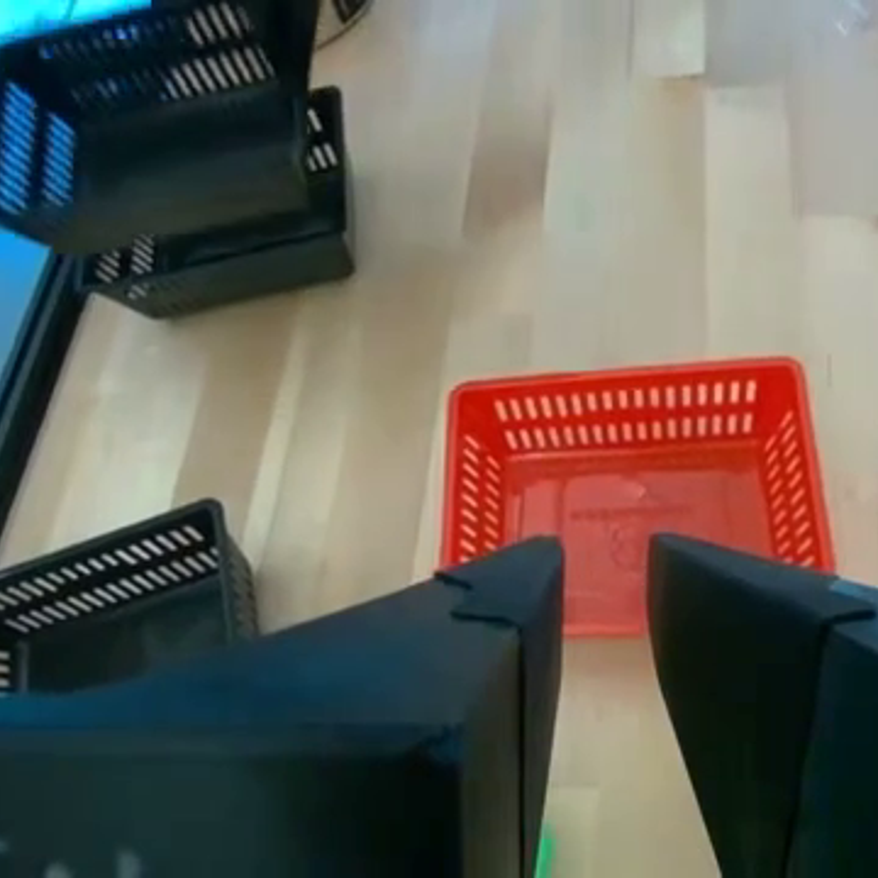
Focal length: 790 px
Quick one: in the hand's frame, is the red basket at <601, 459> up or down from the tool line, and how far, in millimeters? 82 down
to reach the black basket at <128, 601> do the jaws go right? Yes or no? No
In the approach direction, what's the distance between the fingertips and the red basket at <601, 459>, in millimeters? 264
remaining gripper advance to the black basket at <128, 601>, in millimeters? 245
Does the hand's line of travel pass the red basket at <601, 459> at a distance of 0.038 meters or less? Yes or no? No
